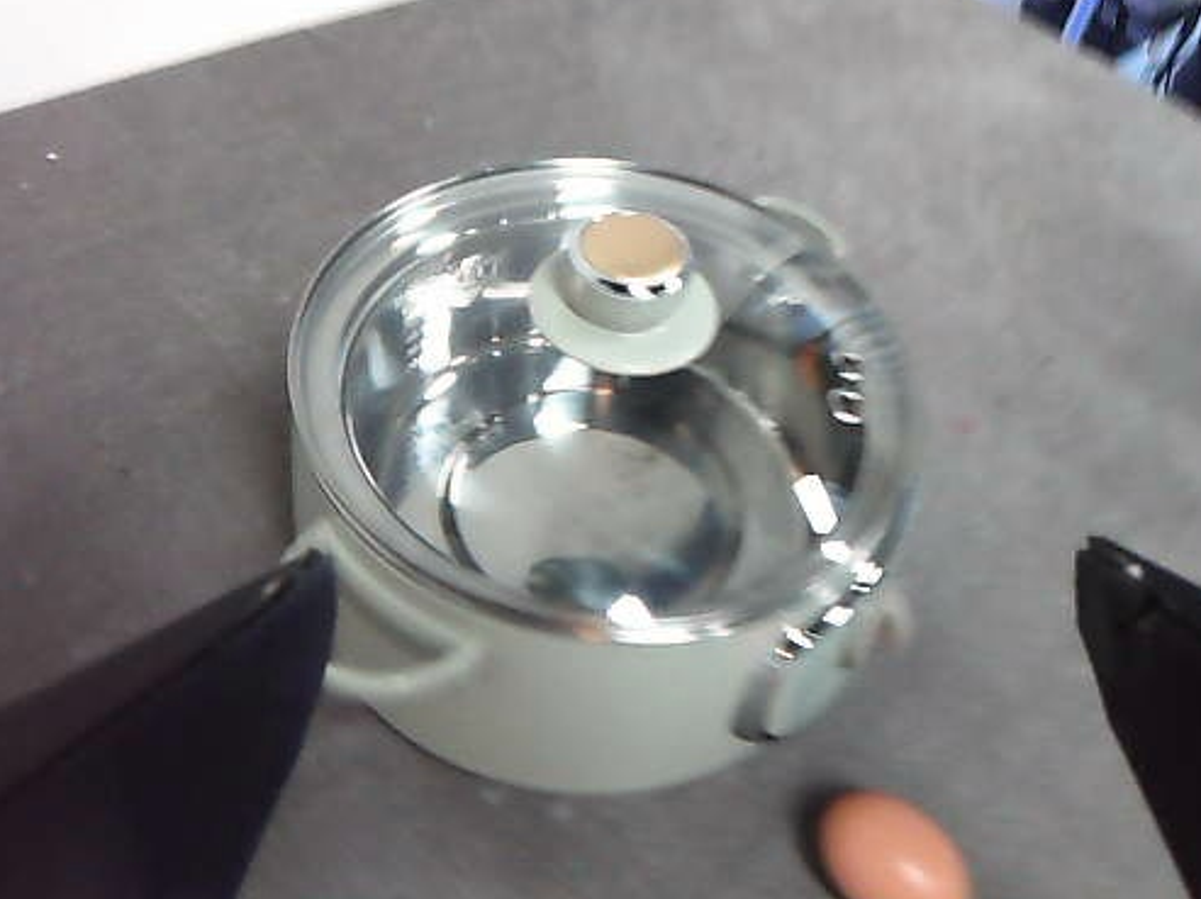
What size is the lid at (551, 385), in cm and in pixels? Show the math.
Real size ≈ 23.5 cm
Endpoints: (299, 320), (905, 477)
Size in pixels = sqrt((905 - 299)^2 + (477 - 320)^2) = 626 px
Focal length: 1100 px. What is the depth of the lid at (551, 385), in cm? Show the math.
Depth = focal length * real size / size in pixels = 1100 * 23.5 / 626 = 41.3 cm
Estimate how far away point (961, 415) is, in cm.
63.6
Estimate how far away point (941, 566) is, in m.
0.559
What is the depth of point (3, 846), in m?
0.078
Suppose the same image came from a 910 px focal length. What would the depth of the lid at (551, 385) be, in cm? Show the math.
Depth = focal length * real size / size in pixels = 910 * 23.5 / 626 = 34.2 cm
